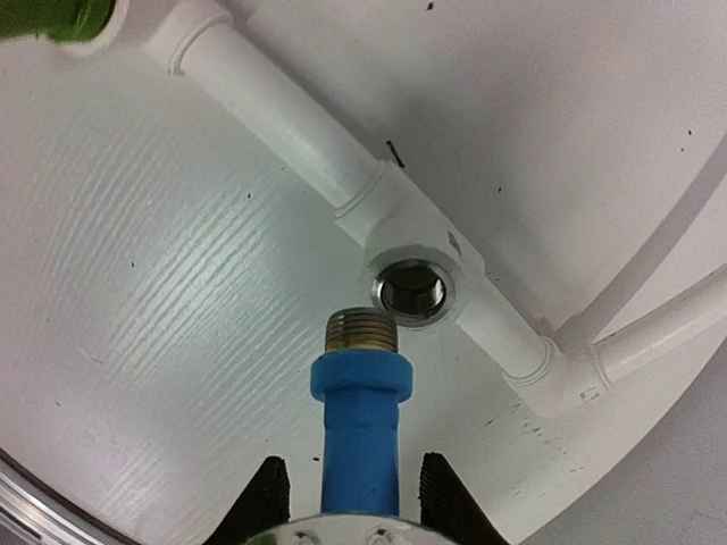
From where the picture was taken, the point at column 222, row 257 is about 0.17 meters away.
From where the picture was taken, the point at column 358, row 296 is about 0.19 meters away.
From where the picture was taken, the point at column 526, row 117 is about 0.17 meters away.
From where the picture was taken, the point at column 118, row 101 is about 0.14 meters away.
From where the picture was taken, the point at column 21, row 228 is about 0.15 meters away.
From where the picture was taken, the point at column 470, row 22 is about 0.15 meters away.
